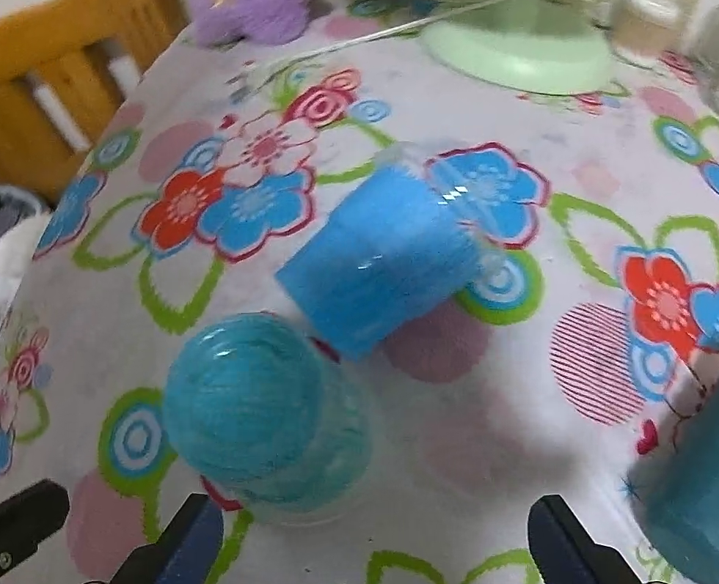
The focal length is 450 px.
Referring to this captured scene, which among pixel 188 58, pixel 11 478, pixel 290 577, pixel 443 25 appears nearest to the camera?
pixel 290 577

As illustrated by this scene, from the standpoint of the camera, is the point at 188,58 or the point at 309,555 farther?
the point at 188,58

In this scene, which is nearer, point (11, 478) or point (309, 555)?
point (309, 555)

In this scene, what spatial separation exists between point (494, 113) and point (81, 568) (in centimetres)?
38.4

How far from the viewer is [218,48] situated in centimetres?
39.4

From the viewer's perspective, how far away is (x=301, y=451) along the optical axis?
119 mm

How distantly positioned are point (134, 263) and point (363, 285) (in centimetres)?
16.9

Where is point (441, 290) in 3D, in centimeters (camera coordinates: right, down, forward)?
(3.4, -0.1, 18.7)

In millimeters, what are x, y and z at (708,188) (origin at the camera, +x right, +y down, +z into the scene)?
(253, -92, 256)

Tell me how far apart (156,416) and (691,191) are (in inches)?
14.58

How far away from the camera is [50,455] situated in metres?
0.20

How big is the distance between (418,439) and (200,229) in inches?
7.10

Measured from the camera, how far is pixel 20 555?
0.09 meters

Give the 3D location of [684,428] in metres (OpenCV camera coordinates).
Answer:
(0.166, 0.061, 0.178)

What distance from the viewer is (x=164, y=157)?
1.023ft

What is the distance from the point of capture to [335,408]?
0.436 feet

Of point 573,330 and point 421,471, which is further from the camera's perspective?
point 573,330

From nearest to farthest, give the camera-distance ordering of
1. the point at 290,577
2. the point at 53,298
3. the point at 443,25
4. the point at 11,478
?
1. the point at 290,577
2. the point at 11,478
3. the point at 53,298
4. the point at 443,25

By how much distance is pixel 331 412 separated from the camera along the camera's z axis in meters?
0.13

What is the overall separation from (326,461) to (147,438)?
0.12 m

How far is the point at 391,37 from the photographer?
1.200 ft

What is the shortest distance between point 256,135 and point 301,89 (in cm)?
5.9

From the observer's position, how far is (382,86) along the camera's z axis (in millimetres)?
324
